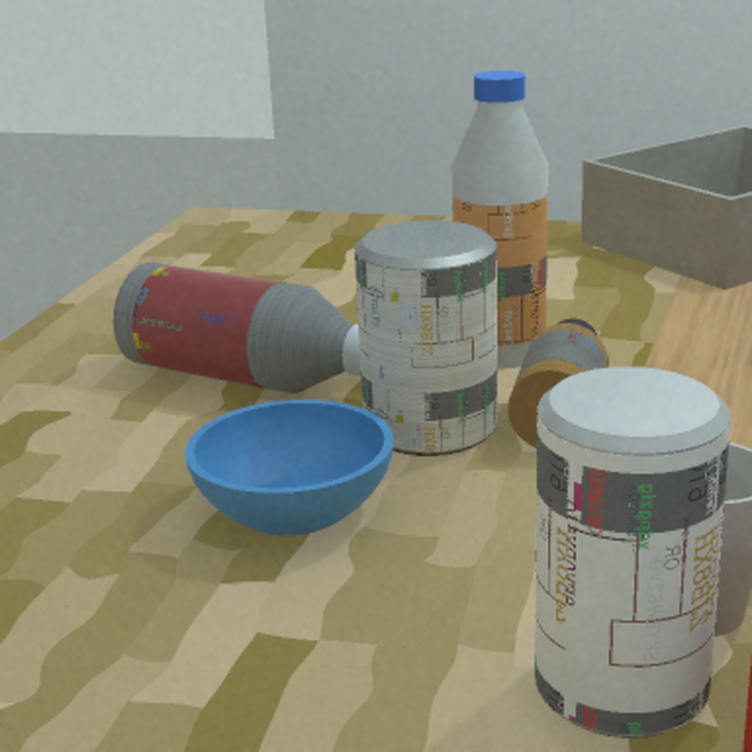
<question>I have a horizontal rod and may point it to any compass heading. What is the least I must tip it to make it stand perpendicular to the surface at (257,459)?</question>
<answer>About 40 degrees.</answer>
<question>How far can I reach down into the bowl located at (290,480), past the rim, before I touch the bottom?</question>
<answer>About 3.3 centimeters.</answer>
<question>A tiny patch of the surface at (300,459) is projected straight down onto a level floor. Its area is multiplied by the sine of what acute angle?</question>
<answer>About 44 degrees.</answer>
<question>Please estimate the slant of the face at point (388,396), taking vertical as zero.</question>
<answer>About 0 degrees.</answer>
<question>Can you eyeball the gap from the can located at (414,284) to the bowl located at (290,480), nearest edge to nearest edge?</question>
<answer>About 2.2 centimeters.</answer>
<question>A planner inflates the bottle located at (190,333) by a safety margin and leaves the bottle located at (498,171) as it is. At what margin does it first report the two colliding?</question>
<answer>About 6.4 centimeters.</answer>
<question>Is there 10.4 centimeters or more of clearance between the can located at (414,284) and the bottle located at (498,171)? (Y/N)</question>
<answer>N.</answer>
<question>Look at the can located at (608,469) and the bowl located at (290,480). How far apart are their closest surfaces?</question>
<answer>About 12.0 centimeters.</answer>
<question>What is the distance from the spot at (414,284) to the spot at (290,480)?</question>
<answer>About 11.8 centimeters.</answer>
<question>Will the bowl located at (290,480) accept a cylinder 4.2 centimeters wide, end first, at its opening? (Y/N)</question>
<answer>Y.</answer>
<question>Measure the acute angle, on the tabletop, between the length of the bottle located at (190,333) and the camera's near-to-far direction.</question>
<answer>About 60 degrees.</answer>
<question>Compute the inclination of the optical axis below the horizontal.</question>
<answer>About 23 degrees.</answer>
